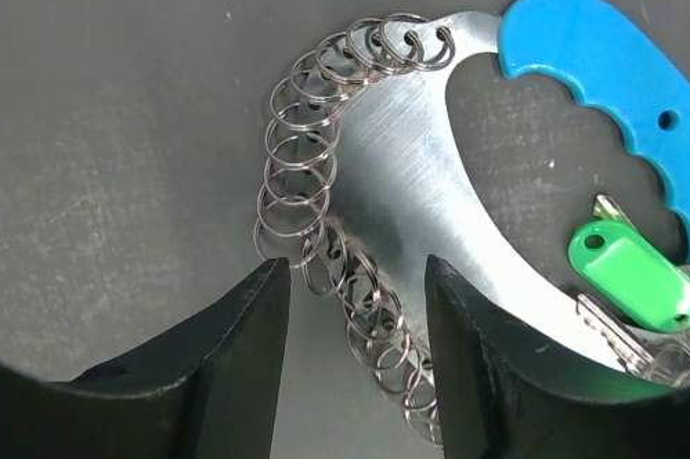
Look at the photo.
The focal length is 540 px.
Q1. Gust hitting the blue handle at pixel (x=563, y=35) on its outward-facing side: would it move left or right in the photo?
A1. left

Q2. If the image were mirrored left to right before planning, on which side, right or left, would the green tag at pixel (x=618, y=263) appear?
A2. left

Q3. If objects in the photo were listed from top to bottom, which of the blue handle or the green tag at pixel (x=618, y=263) would come later?
A3. the green tag

